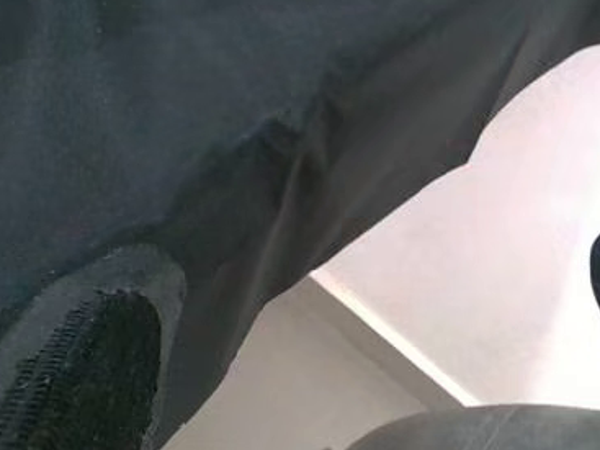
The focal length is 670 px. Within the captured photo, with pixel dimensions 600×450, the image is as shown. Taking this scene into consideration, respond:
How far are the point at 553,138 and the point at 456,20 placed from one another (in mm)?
394

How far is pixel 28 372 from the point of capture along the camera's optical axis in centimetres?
6.9

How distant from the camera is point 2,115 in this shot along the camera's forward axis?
17.1 cm

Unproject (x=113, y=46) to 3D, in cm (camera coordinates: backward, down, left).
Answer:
(-19.3, -5.1, 5.3)

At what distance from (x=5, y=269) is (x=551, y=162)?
0.576 m

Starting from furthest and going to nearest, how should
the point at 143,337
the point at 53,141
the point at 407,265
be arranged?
the point at 407,265, the point at 53,141, the point at 143,337

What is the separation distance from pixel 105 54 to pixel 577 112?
493mm

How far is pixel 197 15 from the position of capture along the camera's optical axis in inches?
8.25

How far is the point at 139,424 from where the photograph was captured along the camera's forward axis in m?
0.083

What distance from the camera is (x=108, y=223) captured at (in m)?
0.163

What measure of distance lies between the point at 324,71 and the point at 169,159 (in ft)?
0.210

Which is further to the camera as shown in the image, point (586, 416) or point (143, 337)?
point (586, 416)

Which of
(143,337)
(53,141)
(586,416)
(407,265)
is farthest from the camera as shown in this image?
(407,265)

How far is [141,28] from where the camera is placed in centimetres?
20.0

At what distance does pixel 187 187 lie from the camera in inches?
6.95

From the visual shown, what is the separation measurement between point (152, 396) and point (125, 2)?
149 mm

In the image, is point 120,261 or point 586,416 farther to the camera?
point 586,416

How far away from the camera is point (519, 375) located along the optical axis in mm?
874

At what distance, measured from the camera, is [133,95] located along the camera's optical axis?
0.612ft

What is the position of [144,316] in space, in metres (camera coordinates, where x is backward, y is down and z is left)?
(-0.085, 0.011, 0.019)

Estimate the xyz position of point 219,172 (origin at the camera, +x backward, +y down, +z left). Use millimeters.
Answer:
(-183, -14, 22)

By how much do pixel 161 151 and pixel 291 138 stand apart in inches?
1.62
